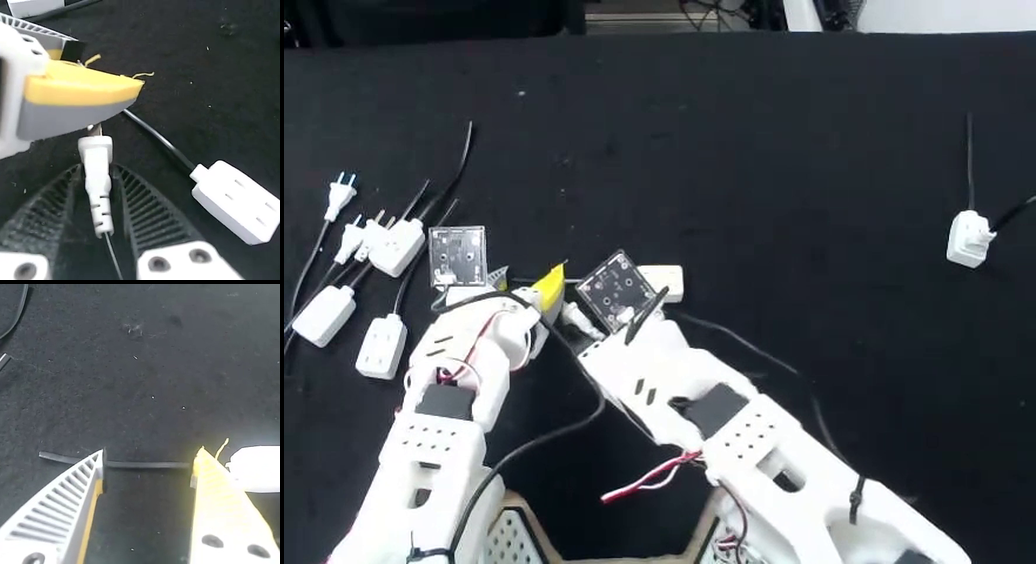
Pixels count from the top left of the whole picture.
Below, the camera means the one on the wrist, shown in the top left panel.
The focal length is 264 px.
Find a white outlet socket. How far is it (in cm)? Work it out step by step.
Position in the image: (238, 201)
Opposite edges: (219, 221), (251, 179)
Apparent size = √((251 − 219)² + (221 − 179)²) = 53 px
True size ≈ 3.3 cm
Depth = focal length × true size / apparent size = 264 × 3.3 / 53 = 16.4 cm
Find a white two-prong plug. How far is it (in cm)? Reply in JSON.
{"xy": [97, 175], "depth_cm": 11.5}
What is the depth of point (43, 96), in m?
0.080
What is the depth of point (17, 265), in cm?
7.1
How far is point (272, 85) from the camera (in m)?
0.220
